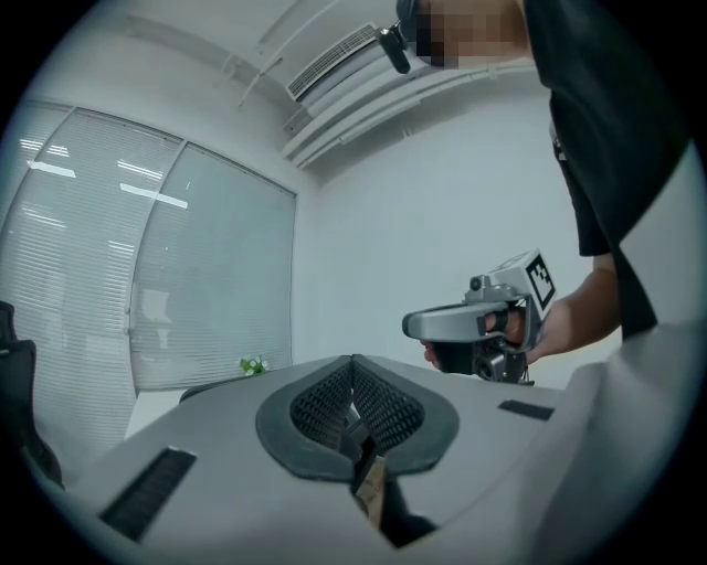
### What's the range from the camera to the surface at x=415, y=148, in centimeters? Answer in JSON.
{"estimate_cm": 110.0}

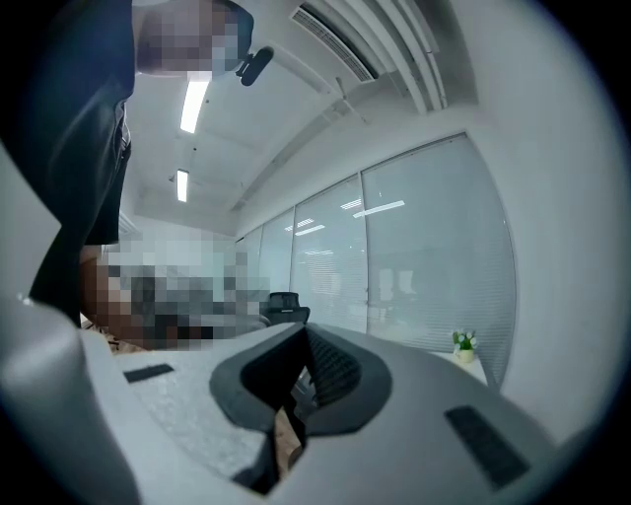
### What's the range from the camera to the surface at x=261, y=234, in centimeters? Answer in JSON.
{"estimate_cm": 284.7}

